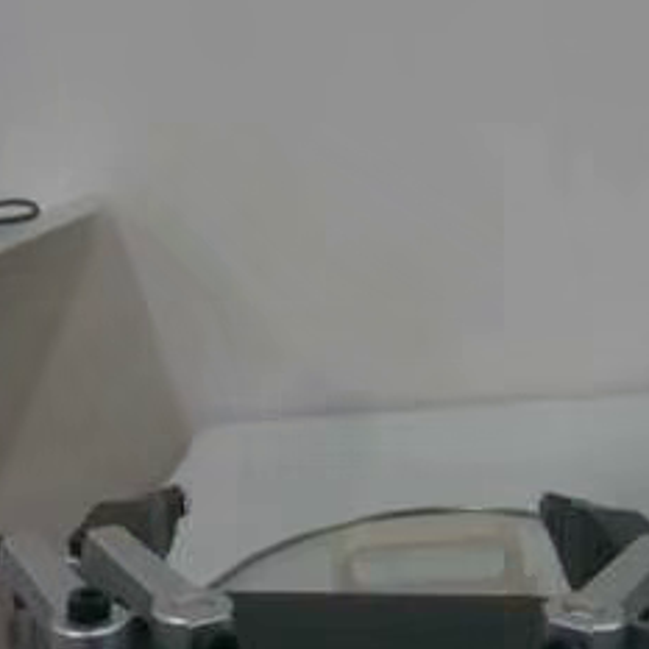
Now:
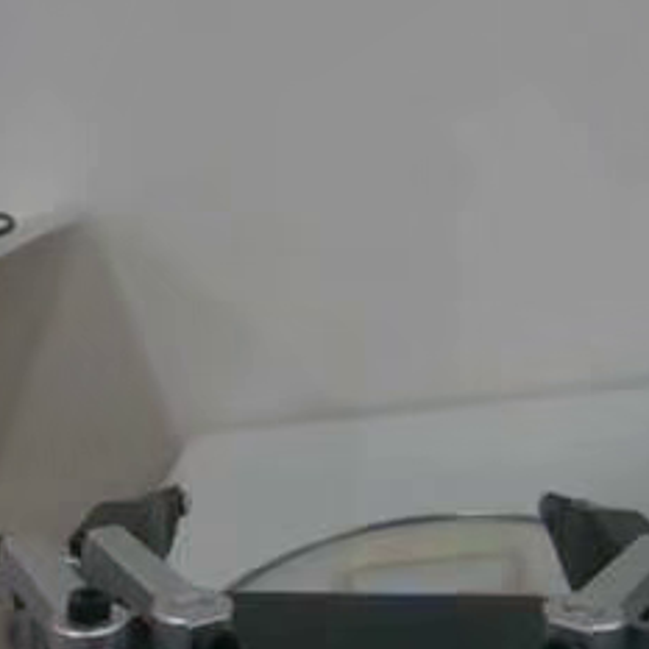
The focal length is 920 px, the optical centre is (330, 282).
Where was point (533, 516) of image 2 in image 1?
[532, 513]
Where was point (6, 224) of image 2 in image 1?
[32, 210]
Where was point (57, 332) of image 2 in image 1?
[75, 320]
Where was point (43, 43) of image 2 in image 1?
[71, 37]
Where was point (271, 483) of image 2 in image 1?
[280, 472]
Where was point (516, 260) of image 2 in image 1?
[528, 263]
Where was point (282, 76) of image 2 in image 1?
[304, 76]
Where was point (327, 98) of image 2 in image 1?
[347, 99]
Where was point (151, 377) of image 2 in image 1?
[166, 367]
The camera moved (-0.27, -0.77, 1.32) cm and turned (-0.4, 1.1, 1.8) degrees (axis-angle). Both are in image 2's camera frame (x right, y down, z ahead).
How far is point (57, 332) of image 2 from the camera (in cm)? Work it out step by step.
In image 1: (75, 320)
Lens distortion: small
Corrected for the turn = (75, 320) rotated by (0.4, -1.1, -1.8) degrees = (57, 322)
Parallax in y = 322 - 332 = -10 px
Pixels from centre = 322 - 282 = 40 px
Depth = (focal length · move down - pixels from centre · move ahead) / parallax = (920 · (-0.77) - 40 · 1.32) / (-10) = (-708.4 - 52.8) / (-10) = -761.2 / (-10) = 76.1 cm
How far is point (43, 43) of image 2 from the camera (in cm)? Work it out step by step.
In image 1: (71, 37)
Lens distortion: small
Corrected for the turn = (71, 37) rotated by (0.4, -1.1, -1.8) degrees = (44, 37)
Parallax in y = 37 - 43 = -6 px, too small to triangulate
Depth ≈ 72.2 cm
